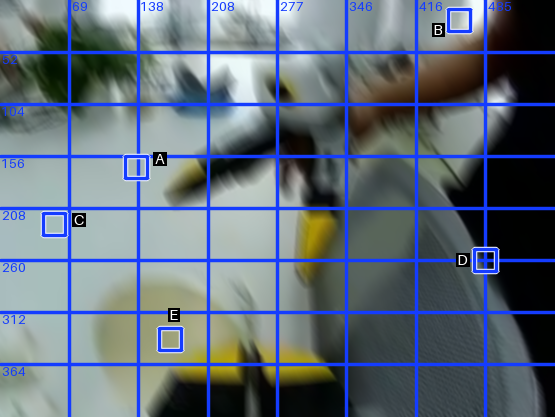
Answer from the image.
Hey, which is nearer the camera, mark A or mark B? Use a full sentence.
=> In this photo, of mark A and mark B, the one closer to the camera is mark A.
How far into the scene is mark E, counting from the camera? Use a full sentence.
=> The picture puts mark E at a depth of 100 millimetres.
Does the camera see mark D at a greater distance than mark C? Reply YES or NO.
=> NO
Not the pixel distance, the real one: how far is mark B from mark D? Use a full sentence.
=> The 3D distance between mark B and mark D comes to 5769 millimetres.
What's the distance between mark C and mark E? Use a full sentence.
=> Measured point to point, mark C and mark E are 432 millimetres apart.
